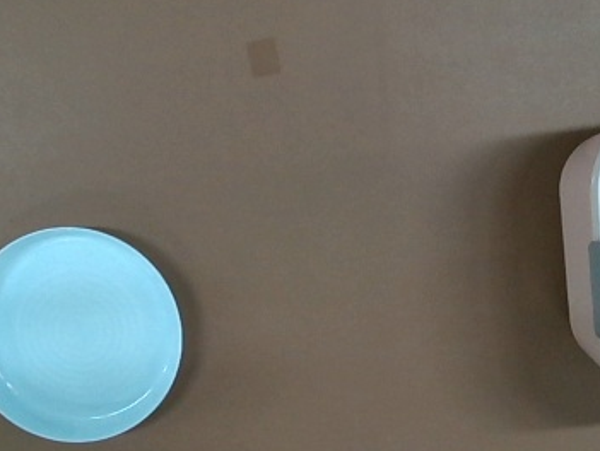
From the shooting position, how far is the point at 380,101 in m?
0.550

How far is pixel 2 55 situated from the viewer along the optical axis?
1.811 ft

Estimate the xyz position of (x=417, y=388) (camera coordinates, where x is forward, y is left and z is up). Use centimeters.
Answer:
(57.4, -10.3, -14.2)

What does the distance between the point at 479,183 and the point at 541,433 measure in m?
0.226

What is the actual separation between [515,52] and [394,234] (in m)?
0.181

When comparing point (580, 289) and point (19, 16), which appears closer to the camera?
point (580, 289)

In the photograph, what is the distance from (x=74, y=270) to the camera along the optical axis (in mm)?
563

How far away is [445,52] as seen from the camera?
1.786ft

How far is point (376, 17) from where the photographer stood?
543 mm

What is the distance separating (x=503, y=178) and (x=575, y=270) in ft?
0.324

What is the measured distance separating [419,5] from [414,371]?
1.010 ft

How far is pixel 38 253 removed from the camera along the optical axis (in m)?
0.562

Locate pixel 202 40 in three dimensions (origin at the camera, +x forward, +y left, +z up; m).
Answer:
(0.548, 0.080, 0.153)

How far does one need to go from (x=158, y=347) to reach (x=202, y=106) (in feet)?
0.682

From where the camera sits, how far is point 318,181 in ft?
1.829

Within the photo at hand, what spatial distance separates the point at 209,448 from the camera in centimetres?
58.3

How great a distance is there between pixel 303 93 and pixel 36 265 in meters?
0.269

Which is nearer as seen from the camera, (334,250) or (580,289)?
(580,289)

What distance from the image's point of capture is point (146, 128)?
556mm

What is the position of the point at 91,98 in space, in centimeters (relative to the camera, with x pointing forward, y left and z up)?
(55.4, 17.4, 10.6)

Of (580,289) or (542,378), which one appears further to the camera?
(542,378)
